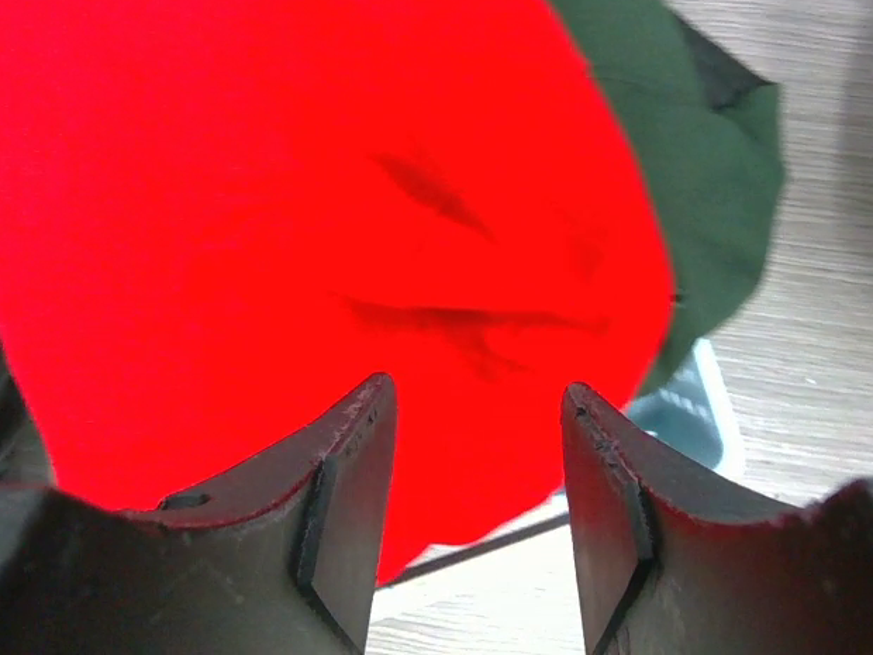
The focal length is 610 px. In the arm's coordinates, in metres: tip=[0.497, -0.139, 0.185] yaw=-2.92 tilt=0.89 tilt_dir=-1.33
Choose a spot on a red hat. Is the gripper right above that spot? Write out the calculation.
Red hat: pixel (299, 176)
Where the gripper would land: (478, 378)
Offset right in the picture ≈ -0.051 m
Offset up in the picture ≈ 0.060 m
Picture right, in the arm's axes = (cos(yaw), sin(yaw)) = (cos(-2.92), sin(-2.92)) = (-0.976, -0.220)
Picture up, in the arm's axes = (-sin(yaw), cos(yaw)) = (0.220, -0.976)
Move = offset right × picture right + offset up × picture up = -0.051 × (-0.976, -0.220) + 0.060 × (0.220, -0.976) = (0.063, -0.047) m
New position = tip + move = (0.497, -0.139) + (0.063, -0.047) = (0.560, -0.186) m
Length of the move = √(0.063² + (-0.047)²) = 0.079 m
Lined up (within 0.02 m)? 0.079 ≥ 0.02, so no
